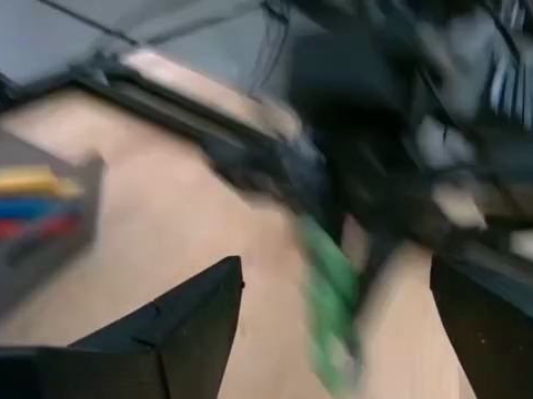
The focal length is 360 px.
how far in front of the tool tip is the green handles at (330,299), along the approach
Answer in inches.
The approach depth from the fingertips to the green handles at (330,299) is about 1.5in.

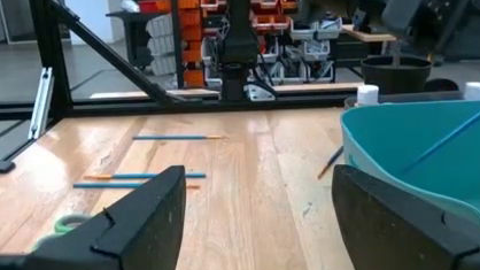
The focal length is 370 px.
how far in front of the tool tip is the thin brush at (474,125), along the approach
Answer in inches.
The approach depth from the fingertips to the thin brush at (474,125) is about 9.5in.

